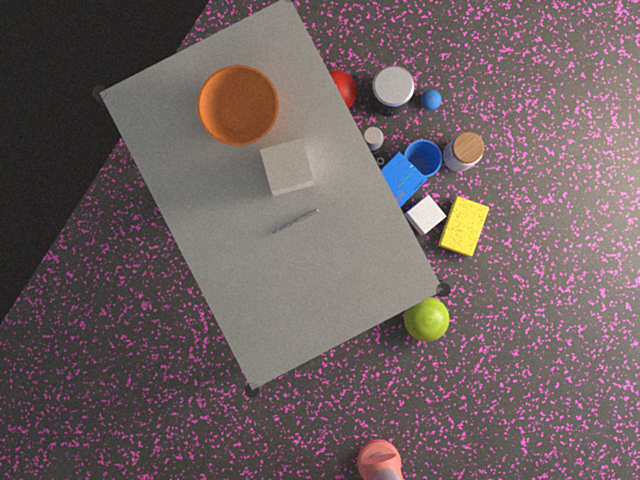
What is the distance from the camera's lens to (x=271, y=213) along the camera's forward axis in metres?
1.080

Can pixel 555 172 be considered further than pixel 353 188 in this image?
Yes

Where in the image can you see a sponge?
[463, 226]

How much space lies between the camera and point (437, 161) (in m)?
1.631

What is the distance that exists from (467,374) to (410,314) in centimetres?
17.2

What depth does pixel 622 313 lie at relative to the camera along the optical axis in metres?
1.675

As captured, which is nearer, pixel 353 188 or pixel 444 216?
pixel 353 188

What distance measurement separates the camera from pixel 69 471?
1.660 m

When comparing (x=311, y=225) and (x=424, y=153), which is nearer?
(x=311, y=225)

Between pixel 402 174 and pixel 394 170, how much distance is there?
0.016 metres

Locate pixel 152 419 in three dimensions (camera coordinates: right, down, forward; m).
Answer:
(-0.314, 0.337, 1.665)

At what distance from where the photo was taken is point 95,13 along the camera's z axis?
264.3 cm

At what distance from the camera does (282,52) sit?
3.572 feet

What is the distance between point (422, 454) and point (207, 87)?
899 mm

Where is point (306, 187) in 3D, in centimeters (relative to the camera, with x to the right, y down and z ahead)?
(-1.7, -6.4, 108.1)

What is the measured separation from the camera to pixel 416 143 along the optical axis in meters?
1.619

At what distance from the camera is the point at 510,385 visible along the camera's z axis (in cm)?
166.9

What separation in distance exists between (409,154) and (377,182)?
58.8 cm
